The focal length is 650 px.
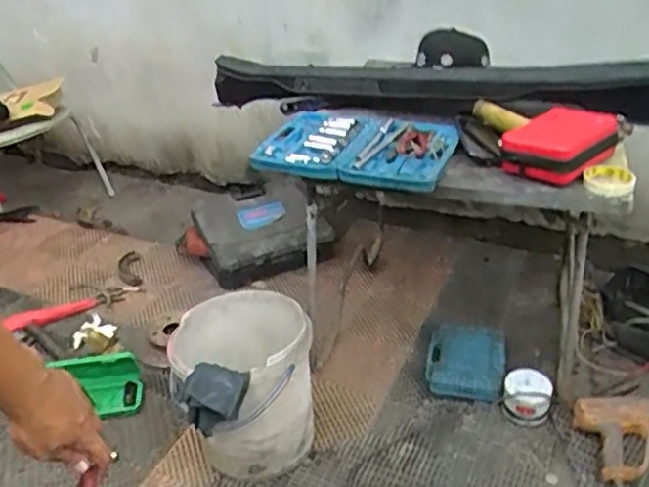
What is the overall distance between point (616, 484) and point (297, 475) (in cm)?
66.6

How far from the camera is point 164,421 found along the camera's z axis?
5.147 ft

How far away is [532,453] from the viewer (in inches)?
55.13

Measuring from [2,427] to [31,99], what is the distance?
1239mm

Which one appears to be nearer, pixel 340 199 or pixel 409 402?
pixel 340 199

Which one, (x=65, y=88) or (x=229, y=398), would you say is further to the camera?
(x=65, y=88)

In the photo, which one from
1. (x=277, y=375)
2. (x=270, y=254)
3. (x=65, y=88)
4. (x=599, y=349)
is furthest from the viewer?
(x=65, y=88)

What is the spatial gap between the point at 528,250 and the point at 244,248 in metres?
0.928

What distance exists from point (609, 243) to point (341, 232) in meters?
0.909

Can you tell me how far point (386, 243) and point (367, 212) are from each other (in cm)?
17.5

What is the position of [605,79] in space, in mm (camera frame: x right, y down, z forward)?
(489, -285, 1126)

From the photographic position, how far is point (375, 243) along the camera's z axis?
2.133 metres

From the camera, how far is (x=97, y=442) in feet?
2.287

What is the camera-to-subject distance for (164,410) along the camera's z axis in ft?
5.218

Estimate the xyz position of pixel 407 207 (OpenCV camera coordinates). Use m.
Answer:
(0.300, -0.130, 2.347)

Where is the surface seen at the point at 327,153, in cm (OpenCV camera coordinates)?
(0.7, -17.7, 126.7)

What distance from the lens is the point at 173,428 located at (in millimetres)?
1552

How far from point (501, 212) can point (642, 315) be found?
0.644m

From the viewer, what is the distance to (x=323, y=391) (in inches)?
63.96

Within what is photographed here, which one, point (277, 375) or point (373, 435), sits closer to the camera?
point (277, 375)

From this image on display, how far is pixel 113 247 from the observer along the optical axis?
220.3cm

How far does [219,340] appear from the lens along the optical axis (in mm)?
1562

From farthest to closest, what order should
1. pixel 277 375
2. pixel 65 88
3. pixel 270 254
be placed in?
pixel 65 88, pixel 270 254, pixel 277 375
